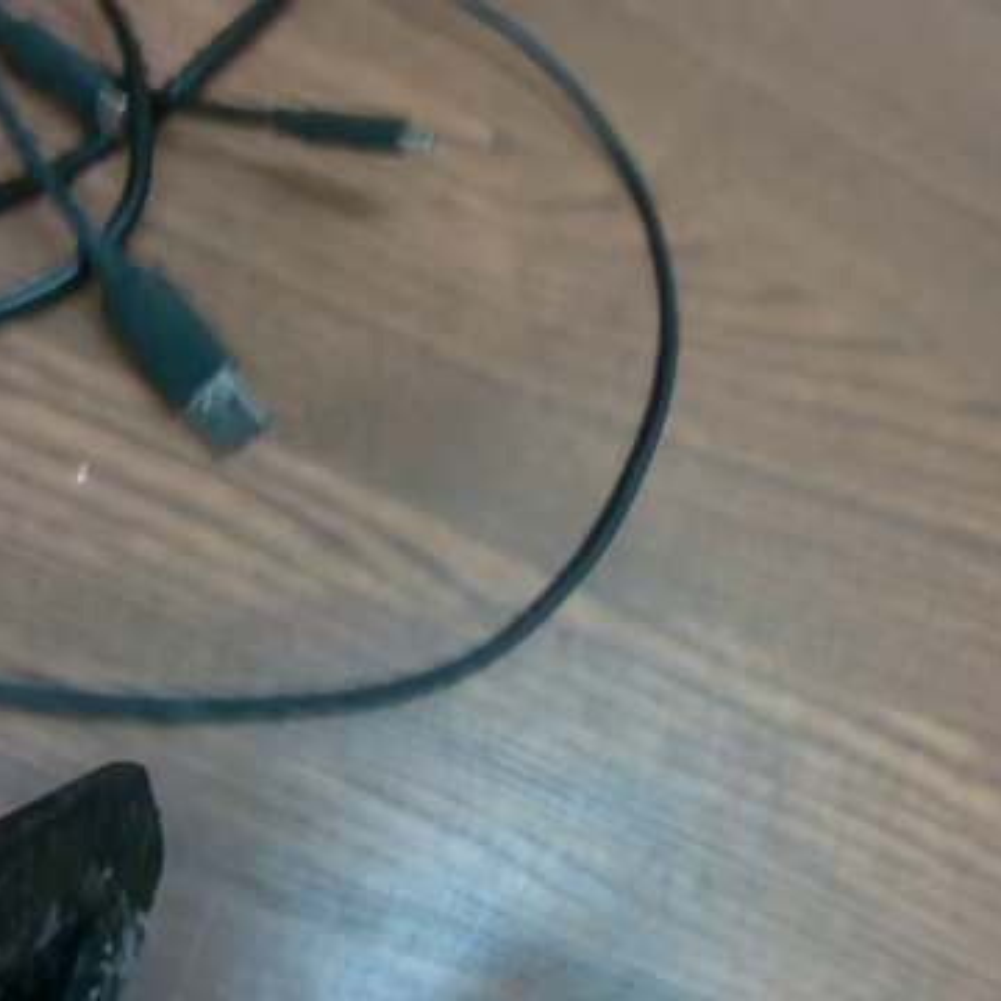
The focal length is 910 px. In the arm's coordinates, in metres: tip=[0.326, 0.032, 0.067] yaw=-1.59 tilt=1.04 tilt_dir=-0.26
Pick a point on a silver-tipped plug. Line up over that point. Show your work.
Silver-tipped plug: pixel (182, 357)
Spot straight below the gripper: (443, 909)
Gap right in the picture ≈ -0.064 m
Gap up in the picture ≈ 0.093 m
Picture right, in the arm's axes = (cos(yaw), sin(yaw)) = (cos(-1.59), sin(-1.59)) = (-0.019, -1.000)
Picture up, in the arm's axes = (-sin(yaw), cos(yaw)) = (1.000, -0.019)
Move = gap right × picture right + gap up × picture up = -0.064 × (-0.019, -1.000) + 0.093 × (1.000, -0.019) = (0.094, 0.062) m
New position = tip + move = (0.326, 0.032) + (0.094, 0.062) = (0.420, 0.094) m
Distance to move = √(0.094² + 0.062²) = 0.113 m
Lined up before the move (within 0.02 m)? 0.113 ≥ 0.02, so no
